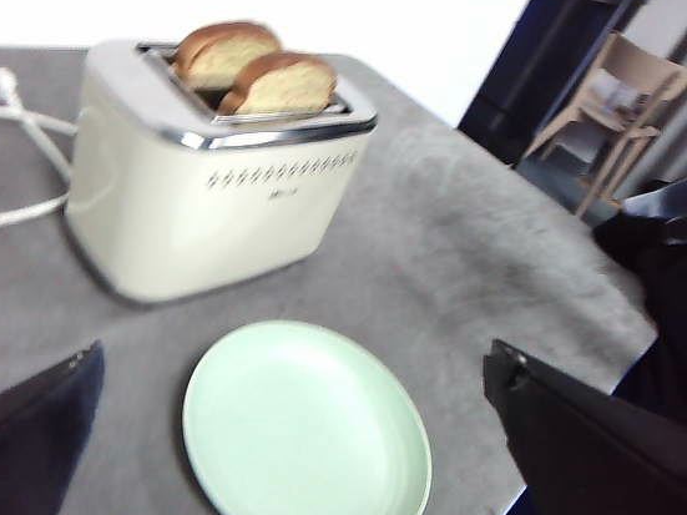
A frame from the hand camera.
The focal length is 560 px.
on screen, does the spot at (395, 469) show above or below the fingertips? The spot at (395, 469) appears below the fingertips in the picture.
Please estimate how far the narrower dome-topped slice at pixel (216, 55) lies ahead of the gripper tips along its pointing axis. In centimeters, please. Around 35.9 centimeters forward.
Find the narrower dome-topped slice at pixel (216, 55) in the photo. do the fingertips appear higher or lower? The fingertips are lower in the photo.
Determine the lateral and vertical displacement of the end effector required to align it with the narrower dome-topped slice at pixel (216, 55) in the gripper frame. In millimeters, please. It's 64 millimeters left and 56 millimeters up in the gripper's frame.
